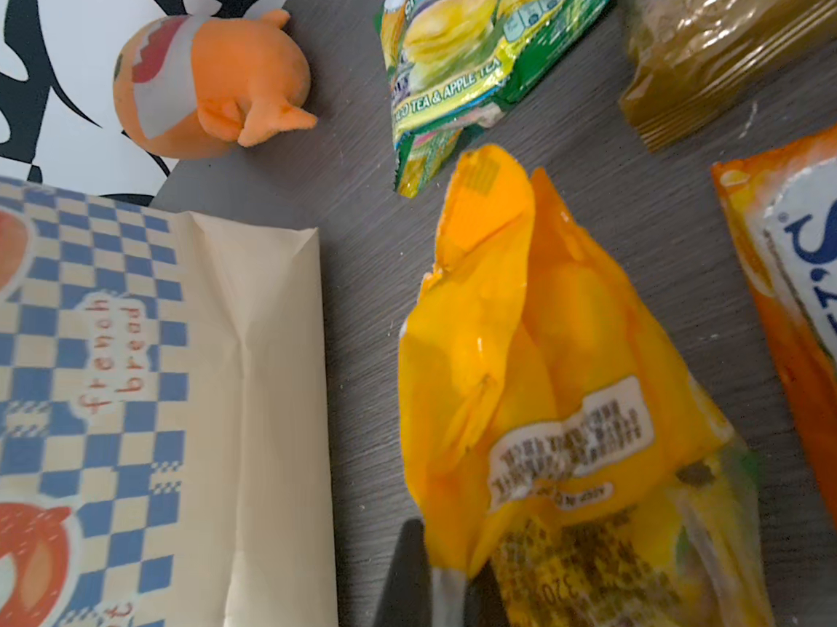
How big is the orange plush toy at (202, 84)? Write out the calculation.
Physical size ≈ 15.2 cm
Opposite edges: (114, 97), (309, 70)
Size in pixels = √((309 - 114)² + (97 - 70)²) = 197 px
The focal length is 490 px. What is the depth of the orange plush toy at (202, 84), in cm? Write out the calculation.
Distance from the camera = focal length × physical size / size in pixels = 490 × 15.2 / 197 = 37.8 cm
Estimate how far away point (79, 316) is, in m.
0.201
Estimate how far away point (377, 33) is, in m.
0.327
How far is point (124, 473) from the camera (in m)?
0.195
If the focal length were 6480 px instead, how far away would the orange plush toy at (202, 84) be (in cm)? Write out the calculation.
Distance from the camera = focal length × physical size / size in pixels = 6480 × 15.2 / 197 = 500.0 cm
